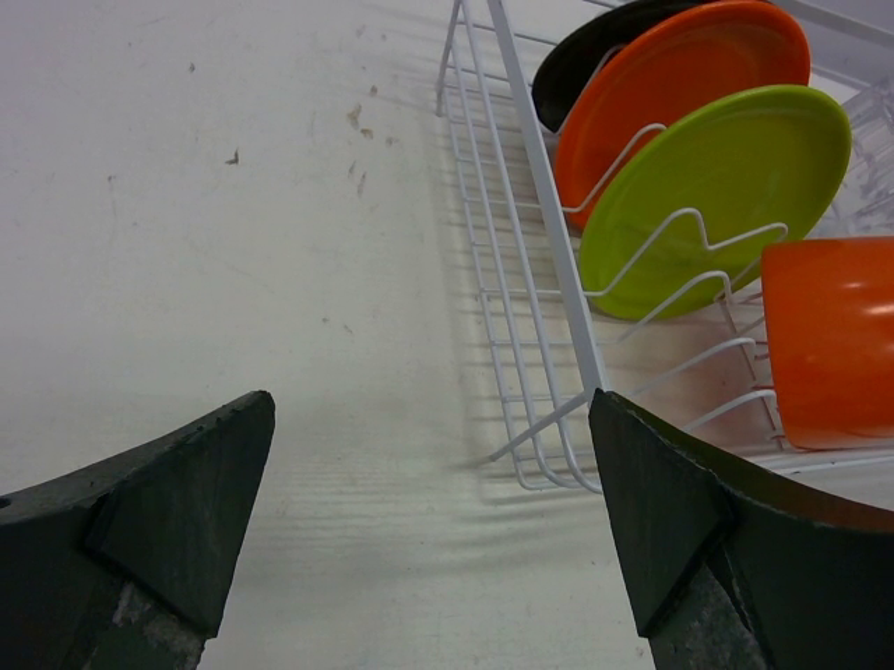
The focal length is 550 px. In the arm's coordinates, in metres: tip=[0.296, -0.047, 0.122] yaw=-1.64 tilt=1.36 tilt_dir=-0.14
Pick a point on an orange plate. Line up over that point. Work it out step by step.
Orange plate: pixel (713, 52)
Going straight down, the gripper lands at: (349, 510)
Offset right in the picture ≈ 0.142 m
Offset up in the picture ≈ 0.213 m
Picture right, in the arm's axes = (cos(yaw), sin(yaw)) = (cos(-1.64), sin(-1.64)) = (-0.069, -0.998)
Picture up, in the arm's axes = (-sin(yaw), cos(yaw)) = (0.998, -0.069)
Move = offset right × picture right + offset up × picture up = 0.142 × (-0.069, -0.998) + 0.213 × (0.998, -0.069) = (0.203, -0.156) m
New position = tip + move = (0.296, -0.047) + (0.203, -0.156) = (0.499, -0.203) m
Distance to move = √(0.203² + (-0.156)²) = 0.256 m
Lined up already (within 0.02 m)? 0.256 ≥ 0.02, so no
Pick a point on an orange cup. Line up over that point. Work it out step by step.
Orange cup: pixel (827, 286)
Going straight down, the gripper lands at: (349, 510)
Offset right in the picture ≈ 0.191 m
Offset up in the picture ≈ 0.092 m
Picture right, in the arm's axes = (cos(yaw), sin(yaw)) = (cos(-1.64), sin(-1.64)) = (-0.069, -0.998)
Picture up, in the arm's axes = (-sin(yaw), cos(yaw)) = (0.998, -0.069)
Move = offset right × picture right + offset up × picture up = 0.191 × (-0.069, -0.998) + 0.092 × (0.998, -0.069) = (0.079, -0.197) m
New position = tip + move = (0.296, -0.047) + (0.079, -0.197) = (0.375, -0.244) m
Distance to move = √(0.079² + (-0.197)²) = 0.212 m
Lined up already (within 0.02 m)? 0.212 ≥ 0.02, so no
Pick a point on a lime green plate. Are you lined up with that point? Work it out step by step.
Lime green plate: pixel (756, 159)
Going straight down, the gripper lands at: (349, 510)
Offset right in the picture ≈ 0.164 m
Offset up in the picture ≈ 0.158 m
Picture right, in the arm's axes = (cos(yaw), sin(yaw)) = (cos(-1.64), sin(-1.64)) = (-0.069, -0.998)
Picture up, in the arm's axes = (-sin(yaw), cos(yaw)) = (0.998, -0.069)
Move = offset right × picture right + offset up × picture up = 0.164 × (-0.069, -0.998) + 0.158 × (0.998, -0.069) = (0.146, -0.175) m
New position = tip + move = (0.296, -0.047) + (0.146, -0.175) = (0.442, -0.222) m
Distance to move = √(0.146² + (-0.175)²) = 0.228 m
Lined up (within 0.02 m)? 0.228 ≥ 0.02, so no
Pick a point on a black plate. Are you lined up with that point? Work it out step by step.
Black plate: pixel (566, 70)
Going straight down, the gripper lands at: (349, 510)
Offset right in the picture ≈ 0.088 m
Offset up in the picture ≈ 0.242 m
Picture right, in the arm's axes = (cos(yaw), sin(yaw)) = (cos(-1.64), sin(-1.64)) = (-0.069, -0.998)
Picture up, in the arm's axes = (-sin(yaw), cos(yaw)) = (0.998, -0.069)
Move = offset right × picture right + offset up × picture up = 0.088 × (-0.069, -0.998) + 0.242 × (0.998, -0.069) = (0.235, -0.105) m
New position = tip + move = (0.296, -0.047) + (0.235, -0.105) = (0.531, -0.152) m
Distance to move = √(0.235² + (-0.105)²) = 0.257 m
Lined up (within 0.02 m)? 0.257 ≥ 0.02, so no
